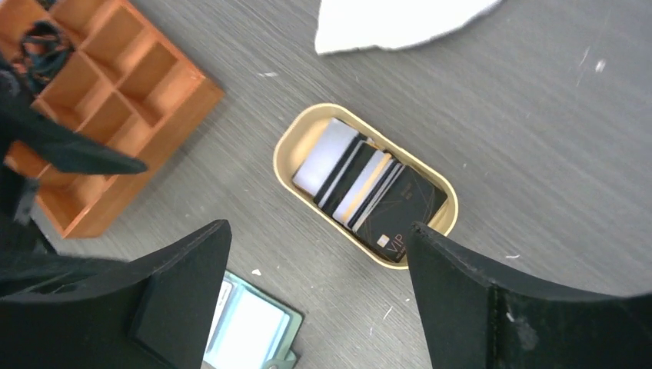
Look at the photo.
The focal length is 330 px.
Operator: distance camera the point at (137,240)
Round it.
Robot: Close to 17 inches.
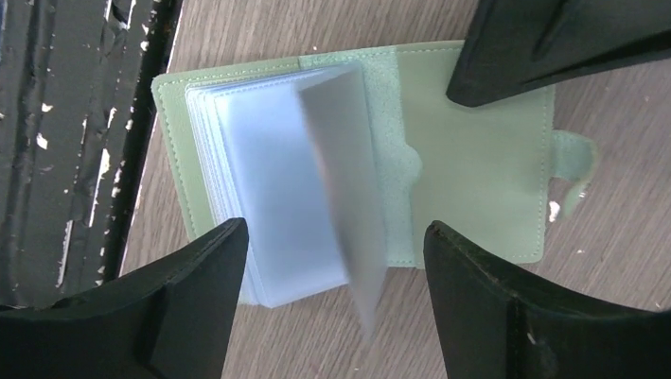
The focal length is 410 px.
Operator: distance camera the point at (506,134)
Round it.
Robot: Close to 7 inches.
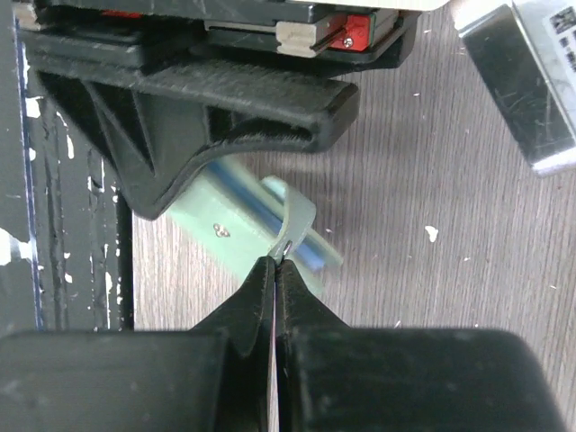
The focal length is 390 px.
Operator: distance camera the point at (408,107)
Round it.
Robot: Close to 9 inches.
